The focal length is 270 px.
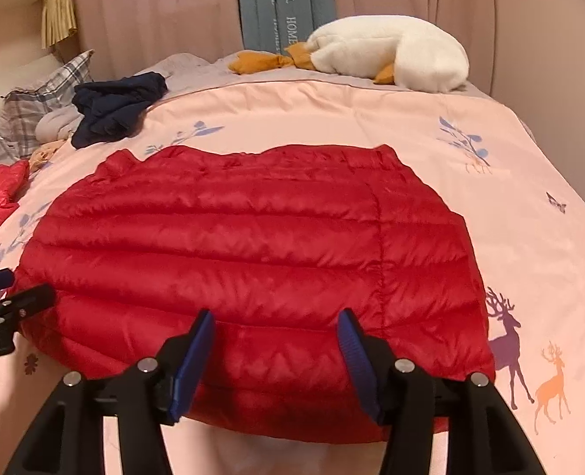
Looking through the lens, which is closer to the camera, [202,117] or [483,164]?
[483,164]

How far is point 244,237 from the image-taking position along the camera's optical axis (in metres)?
0.16

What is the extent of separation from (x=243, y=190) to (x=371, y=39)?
2.245ft

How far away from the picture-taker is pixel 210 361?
0.12 meters

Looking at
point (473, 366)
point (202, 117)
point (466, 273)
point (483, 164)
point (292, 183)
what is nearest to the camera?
point (473, 366)

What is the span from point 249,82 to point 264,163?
46.8 cm

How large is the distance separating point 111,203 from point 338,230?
0.579 feet

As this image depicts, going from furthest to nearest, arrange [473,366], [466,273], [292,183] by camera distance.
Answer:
[292,183]
[466,273]
[473,366]

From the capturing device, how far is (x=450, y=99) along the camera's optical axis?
0.54 metres

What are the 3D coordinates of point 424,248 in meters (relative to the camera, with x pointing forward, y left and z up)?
(0.163, -0.087, -0.007)

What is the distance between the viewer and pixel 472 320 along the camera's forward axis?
5.07 inches

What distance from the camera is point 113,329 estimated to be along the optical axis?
124 millimetres

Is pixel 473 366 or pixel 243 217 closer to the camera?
pixel 473 366

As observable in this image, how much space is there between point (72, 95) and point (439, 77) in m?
1.47

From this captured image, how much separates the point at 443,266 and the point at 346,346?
0.09 metres

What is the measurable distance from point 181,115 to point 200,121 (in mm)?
68

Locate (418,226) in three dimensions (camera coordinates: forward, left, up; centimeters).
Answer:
(17.4, -8.8, 0.8)

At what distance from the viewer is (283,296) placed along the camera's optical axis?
141 mm

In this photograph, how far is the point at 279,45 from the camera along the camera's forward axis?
1.11m

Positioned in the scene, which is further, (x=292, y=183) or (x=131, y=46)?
(x=131, y=46)

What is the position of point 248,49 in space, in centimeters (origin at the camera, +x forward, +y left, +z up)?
(110.2, 20.4, 94.7)

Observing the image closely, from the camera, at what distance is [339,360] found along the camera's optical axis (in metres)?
0.12

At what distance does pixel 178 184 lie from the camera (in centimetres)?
18.8
